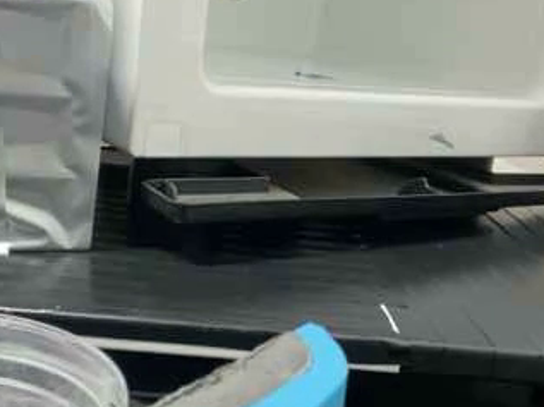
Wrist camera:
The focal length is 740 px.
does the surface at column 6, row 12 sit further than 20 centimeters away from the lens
yes
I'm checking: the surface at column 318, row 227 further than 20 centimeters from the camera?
yes
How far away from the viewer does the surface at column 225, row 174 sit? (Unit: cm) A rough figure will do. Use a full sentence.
Measured from the camera, the surface at column 225, row 174 is 40 centimeters away.
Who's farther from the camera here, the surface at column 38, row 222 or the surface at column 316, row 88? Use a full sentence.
Of the surface at column 38, row 222 and the surface at column 316, row 88, the more remote from the camera is the surface at column 316, row 88.
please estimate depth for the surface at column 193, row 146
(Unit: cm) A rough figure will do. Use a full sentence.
The estimated depth of the surface at column 193, row 146 from the camera is 36 centimeters.
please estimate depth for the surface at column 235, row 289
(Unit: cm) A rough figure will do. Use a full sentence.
As far as I can tell, the surface at column 235, row 289 is 31 centimeters from the camera.
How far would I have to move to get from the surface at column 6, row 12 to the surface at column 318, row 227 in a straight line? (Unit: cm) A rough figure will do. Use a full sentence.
The actual distance between the surface at column 6, row 12 and the surface at column 318, row 227 is close to 20 centimeters.
